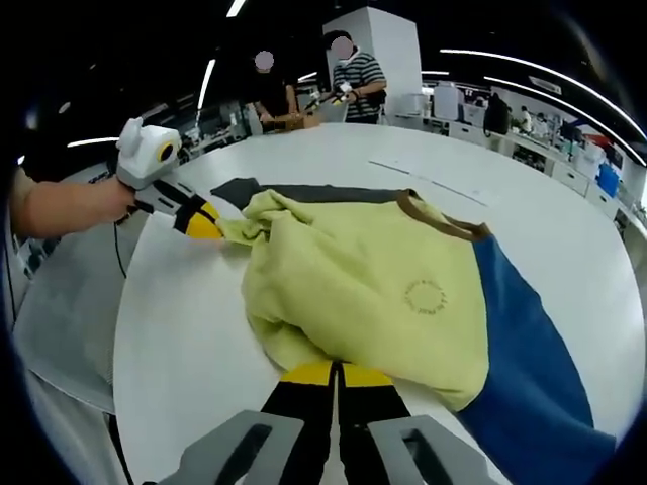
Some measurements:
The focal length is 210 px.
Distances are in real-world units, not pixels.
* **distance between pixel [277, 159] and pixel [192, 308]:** 53.5 cm
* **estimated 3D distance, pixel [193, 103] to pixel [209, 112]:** 60.0 cm
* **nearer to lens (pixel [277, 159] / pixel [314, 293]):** pixel [314, 293]
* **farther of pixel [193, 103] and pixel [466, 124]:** pixel [193, 103]
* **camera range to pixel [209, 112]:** 394.3 cm
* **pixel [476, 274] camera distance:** 16.4 cm
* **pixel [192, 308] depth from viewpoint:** 17.7 cm
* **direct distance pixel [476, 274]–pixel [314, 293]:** 15.0 cm
